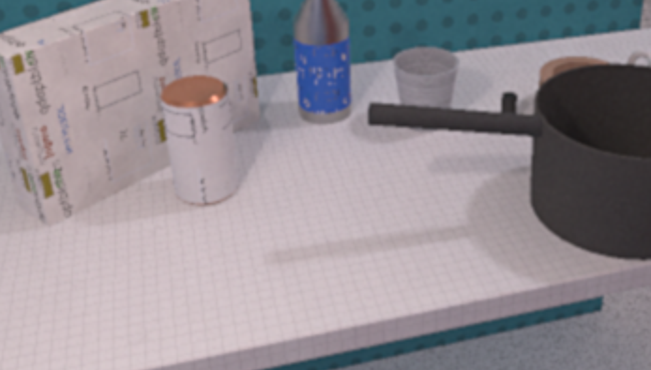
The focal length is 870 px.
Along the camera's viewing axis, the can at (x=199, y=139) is 35.0 inches out.
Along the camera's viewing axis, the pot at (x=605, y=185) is 30.8 inches out.
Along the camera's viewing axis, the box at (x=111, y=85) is 35.8 inches out.
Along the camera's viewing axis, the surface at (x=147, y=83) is 37.0 inches out.
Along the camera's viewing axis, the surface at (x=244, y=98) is 41.3 inches out.
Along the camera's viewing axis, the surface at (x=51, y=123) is 34.5 inches out.
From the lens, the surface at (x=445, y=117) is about 31.8 inches away.
